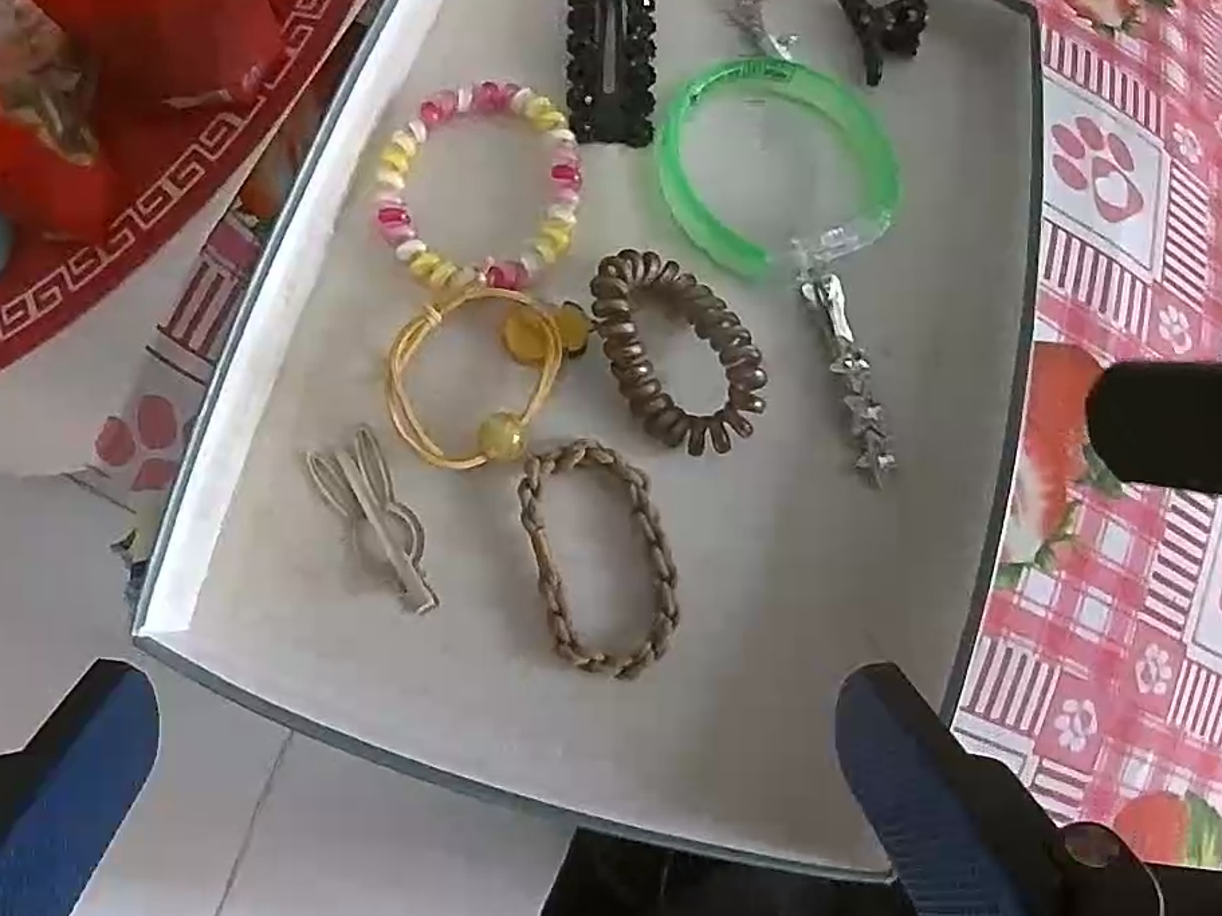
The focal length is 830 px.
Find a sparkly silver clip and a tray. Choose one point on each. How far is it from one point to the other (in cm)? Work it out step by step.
Sparkly silver clip: pixel (349, 474), depth ≈ 22.9 cm
Tray: pixel (810, 570), depth ≈ 22.0 cm
Gap in the image plane ≈ 13.3 cm
Depth gap = 22.9 − 22.0 = 0.9 cm
Distance = √(gap in the image plane² + depth gap²) = √(13.3² + 0.9²) = 13.3 cm
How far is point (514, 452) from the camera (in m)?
0.22
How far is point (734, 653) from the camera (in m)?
0.22
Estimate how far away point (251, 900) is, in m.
0.73
